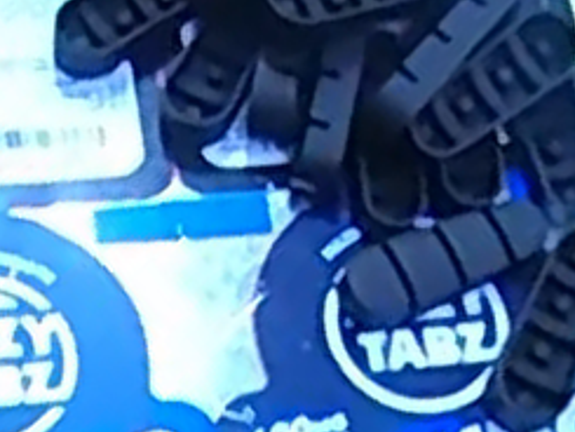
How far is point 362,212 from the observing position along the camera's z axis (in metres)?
0.356

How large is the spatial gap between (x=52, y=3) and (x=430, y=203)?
0.332ft

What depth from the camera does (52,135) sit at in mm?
358

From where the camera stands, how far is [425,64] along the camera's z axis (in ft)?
1.155

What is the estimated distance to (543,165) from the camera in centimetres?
36.7

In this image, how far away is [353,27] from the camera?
36.4cm

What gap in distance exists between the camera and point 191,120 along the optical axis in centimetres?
36.0

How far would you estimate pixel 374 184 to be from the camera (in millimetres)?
356

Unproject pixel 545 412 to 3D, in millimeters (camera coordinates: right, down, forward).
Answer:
(54, 42, 343)

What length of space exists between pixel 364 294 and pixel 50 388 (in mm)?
71

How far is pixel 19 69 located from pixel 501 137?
0.112 metres

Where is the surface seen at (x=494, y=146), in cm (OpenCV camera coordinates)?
(4.6, -1.6, 36.6)

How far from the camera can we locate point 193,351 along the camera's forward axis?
0.342 metres

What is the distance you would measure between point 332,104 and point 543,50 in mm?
51

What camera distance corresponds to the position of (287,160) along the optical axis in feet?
1.191

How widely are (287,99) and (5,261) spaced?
0.073 meters

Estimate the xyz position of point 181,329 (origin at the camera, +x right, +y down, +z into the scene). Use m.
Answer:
(-0.023, 0.025, 0.344)
